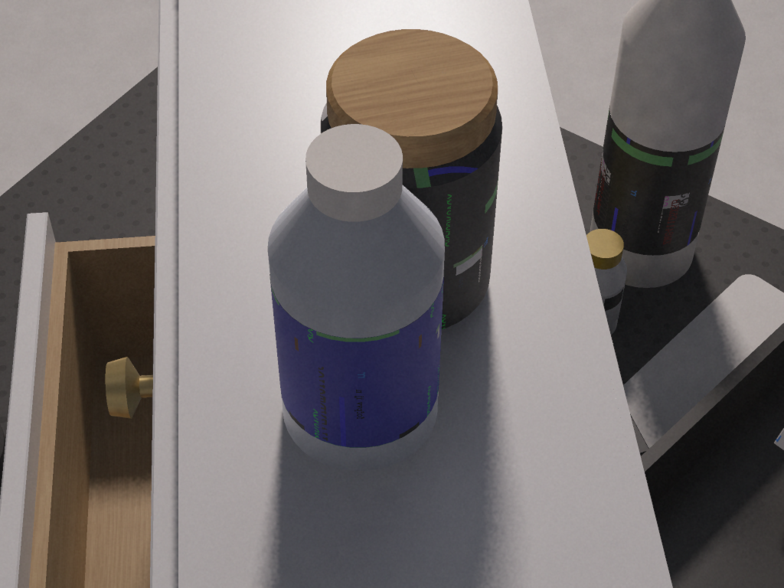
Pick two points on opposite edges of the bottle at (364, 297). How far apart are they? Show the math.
Real size ≈ 5.6 cm
Edges: (272, 297), (442, 297)
Size in pixels = 442 − 272 = 170 px
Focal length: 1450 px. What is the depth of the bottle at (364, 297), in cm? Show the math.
Distance from the camera = focal length × real size ÷ size in pixels = 1450 × 5.6 ÷ 170 = 47.8 cm
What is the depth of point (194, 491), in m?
0.52
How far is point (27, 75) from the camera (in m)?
2.62
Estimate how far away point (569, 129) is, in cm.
253.1
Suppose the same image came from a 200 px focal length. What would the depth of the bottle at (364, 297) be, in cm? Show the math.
Distance from the camera = focal length × real size ÷ size in pixels = 200 × 5.6 ÷ 170 = 6.6 cm
